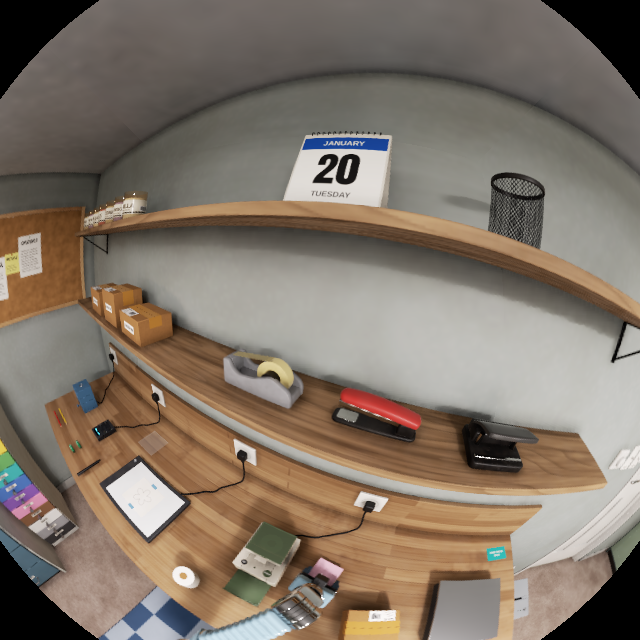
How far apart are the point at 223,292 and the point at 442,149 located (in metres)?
0.57

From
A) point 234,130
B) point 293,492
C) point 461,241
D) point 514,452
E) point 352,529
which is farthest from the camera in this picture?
point 293,492

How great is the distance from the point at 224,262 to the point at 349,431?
0.46 meters

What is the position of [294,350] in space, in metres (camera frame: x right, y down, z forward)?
(-0.056, 0.066, 0.505)

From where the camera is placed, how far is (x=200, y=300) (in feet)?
1.90

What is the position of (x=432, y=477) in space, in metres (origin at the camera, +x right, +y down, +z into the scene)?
(0.163, 0.228, 0.258)

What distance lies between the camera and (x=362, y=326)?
1.433ft

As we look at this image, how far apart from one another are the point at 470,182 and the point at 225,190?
1.710ft

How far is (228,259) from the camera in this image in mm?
511

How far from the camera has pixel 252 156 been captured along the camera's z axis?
42.5 centimetres

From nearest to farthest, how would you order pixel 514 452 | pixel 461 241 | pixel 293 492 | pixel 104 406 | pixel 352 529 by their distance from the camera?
pixel 461 241 → pixel 514 452 → pixel 352 529 → pixel 293 492 → pixel 104 406

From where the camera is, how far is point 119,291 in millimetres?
536

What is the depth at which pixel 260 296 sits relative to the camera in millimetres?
503

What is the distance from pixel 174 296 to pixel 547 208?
0.95 m

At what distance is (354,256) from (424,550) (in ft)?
2.90

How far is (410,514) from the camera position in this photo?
0.49 m

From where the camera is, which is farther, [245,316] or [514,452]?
[245,316]

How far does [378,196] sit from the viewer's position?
24.6cm

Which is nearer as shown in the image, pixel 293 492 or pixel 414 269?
pixel 414 269

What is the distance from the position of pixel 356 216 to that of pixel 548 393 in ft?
1.75

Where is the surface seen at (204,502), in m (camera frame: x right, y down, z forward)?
(-0.376, 0.594, 0.533)

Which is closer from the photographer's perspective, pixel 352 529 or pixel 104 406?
pixel 352 529

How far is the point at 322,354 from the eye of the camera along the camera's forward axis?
1.583 ft
